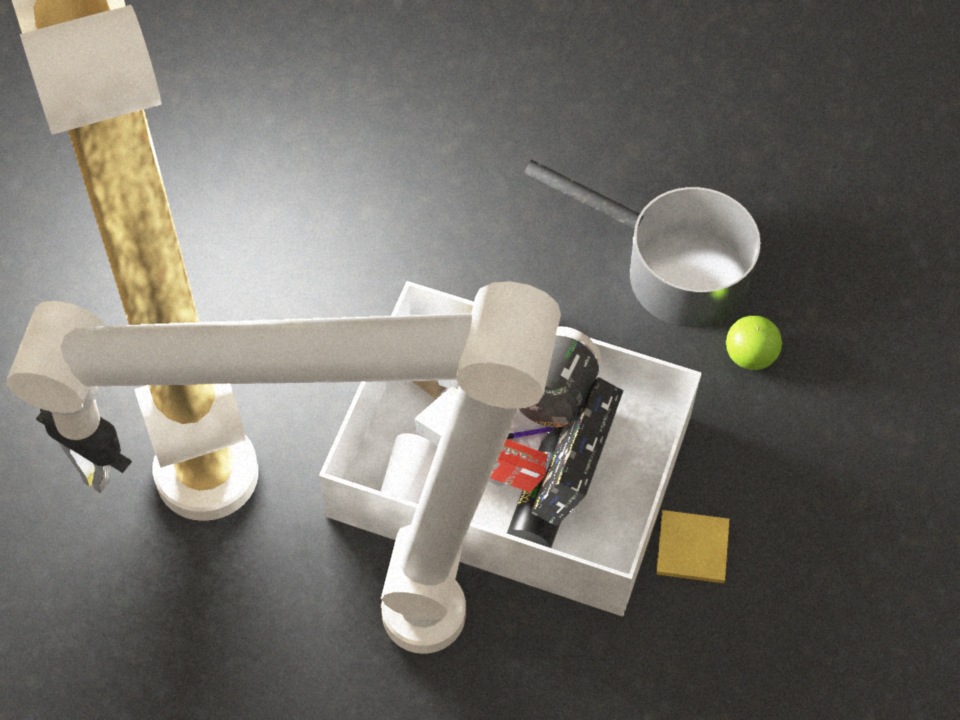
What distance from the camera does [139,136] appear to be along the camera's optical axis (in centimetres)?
173.0

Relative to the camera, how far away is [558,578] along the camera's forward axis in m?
2.142

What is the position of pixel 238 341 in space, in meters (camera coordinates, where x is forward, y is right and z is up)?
(1.648, -0.229, 0.018)

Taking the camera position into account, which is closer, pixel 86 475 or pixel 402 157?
pixel 86 475

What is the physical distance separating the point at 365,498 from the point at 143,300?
0.410 metres

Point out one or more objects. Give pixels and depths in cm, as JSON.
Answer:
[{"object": "tile", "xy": [693, 546], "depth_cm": 221.0}, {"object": "box", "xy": [520, 466], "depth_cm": 215.0}]

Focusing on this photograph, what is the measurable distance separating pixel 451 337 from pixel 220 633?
759mm

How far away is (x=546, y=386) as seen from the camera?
84.32 inches

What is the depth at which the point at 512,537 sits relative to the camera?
6.867 ft

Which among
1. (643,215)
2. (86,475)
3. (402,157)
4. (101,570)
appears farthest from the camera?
(402,157)

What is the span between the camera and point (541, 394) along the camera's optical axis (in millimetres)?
1538

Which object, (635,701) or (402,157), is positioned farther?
(402,157)

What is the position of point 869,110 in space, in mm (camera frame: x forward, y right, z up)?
(2577, 577, 370)

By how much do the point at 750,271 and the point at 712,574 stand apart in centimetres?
41.6

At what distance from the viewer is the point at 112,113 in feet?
5.490

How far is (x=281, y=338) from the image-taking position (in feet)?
5.345

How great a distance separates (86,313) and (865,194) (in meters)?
1.220

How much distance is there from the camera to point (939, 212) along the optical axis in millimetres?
2486
